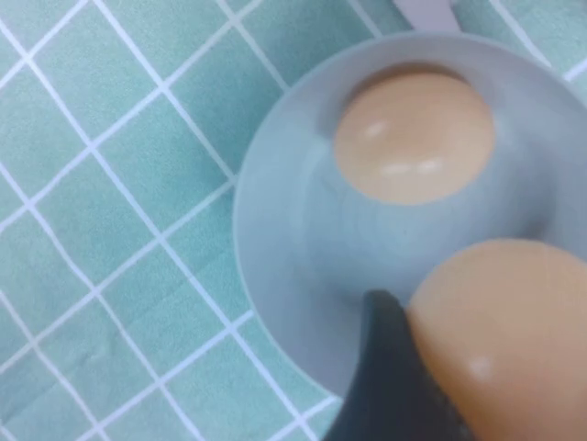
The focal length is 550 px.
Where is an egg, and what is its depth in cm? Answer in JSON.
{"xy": [514, 340], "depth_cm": 9.3}
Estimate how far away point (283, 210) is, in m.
0.21
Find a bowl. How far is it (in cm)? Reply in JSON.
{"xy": [274, 202], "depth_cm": 20.6}
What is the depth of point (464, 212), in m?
0.21
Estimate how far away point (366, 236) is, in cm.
21.6
